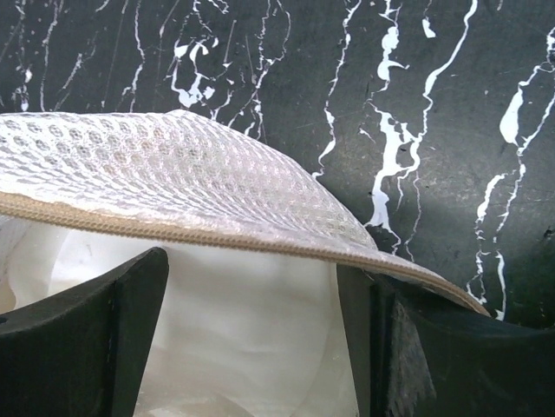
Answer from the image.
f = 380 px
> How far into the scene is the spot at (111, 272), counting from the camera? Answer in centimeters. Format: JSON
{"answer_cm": 10.5}
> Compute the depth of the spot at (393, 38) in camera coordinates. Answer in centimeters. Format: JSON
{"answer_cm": 20.5}
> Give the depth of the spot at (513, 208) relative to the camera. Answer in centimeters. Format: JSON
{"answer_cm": 19.2}
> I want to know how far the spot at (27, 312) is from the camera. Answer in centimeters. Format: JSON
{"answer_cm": 8.2}
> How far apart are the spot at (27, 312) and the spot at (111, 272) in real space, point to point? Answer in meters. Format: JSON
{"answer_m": 0.026}
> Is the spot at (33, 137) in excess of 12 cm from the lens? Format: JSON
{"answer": false}
